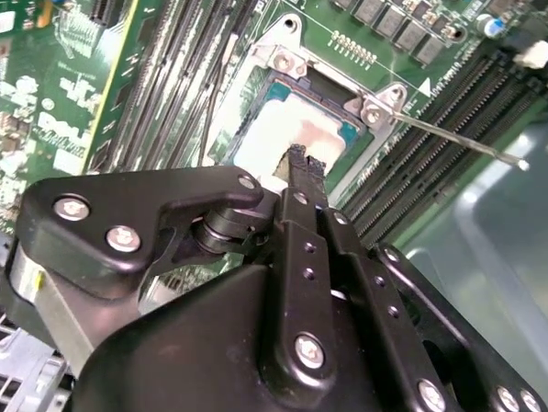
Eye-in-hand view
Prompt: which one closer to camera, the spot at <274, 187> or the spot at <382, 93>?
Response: The spot at <274, 187>

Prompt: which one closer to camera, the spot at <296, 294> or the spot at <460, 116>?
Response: The spot at <296, 294>

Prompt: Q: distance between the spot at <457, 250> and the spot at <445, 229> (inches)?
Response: 0.6 inches

